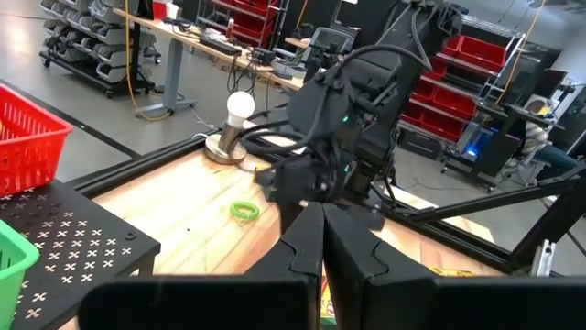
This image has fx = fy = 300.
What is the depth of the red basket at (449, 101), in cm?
361.3
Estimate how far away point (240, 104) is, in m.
0.620
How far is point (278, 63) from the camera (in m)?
2.063
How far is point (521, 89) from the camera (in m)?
3.573
